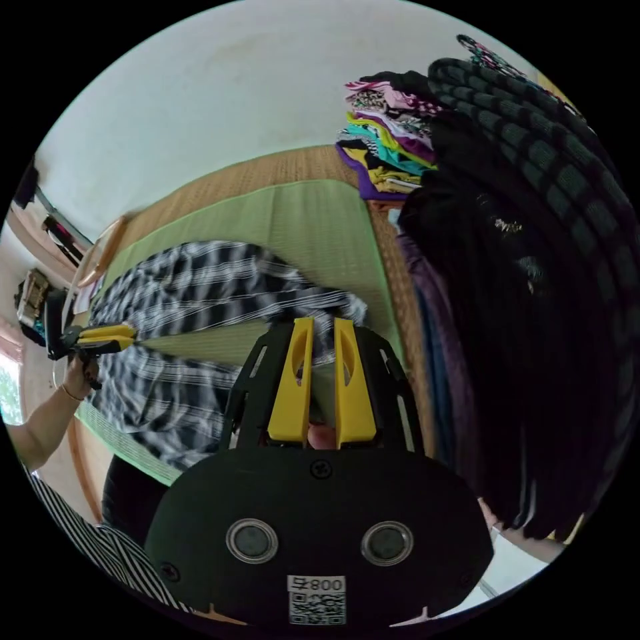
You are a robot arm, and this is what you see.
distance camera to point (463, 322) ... 18.9 cm.
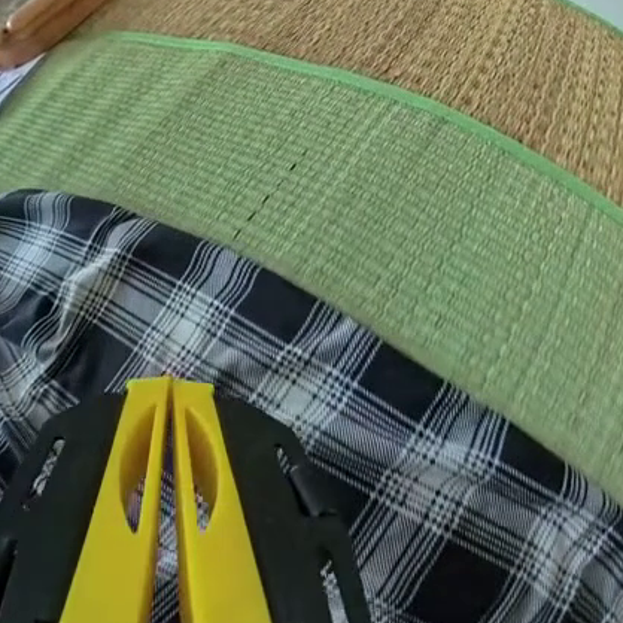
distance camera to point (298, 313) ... 22.5 cm.
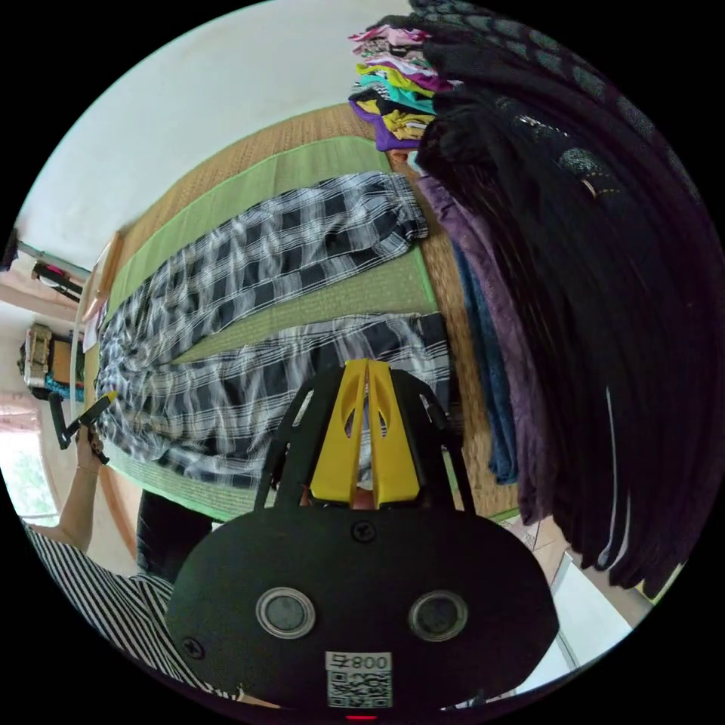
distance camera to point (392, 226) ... 24.8 cm.
